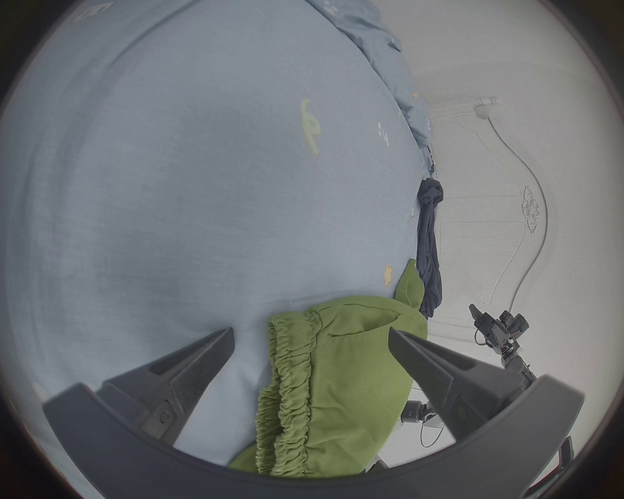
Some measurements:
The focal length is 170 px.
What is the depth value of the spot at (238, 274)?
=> 8.4 cm
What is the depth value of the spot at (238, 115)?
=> 7.7 cm
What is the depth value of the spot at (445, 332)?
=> 69.1 cm
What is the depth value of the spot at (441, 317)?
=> 71.8 cm
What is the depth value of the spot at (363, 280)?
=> 18.7 cm
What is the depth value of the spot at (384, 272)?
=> 23.7 cm
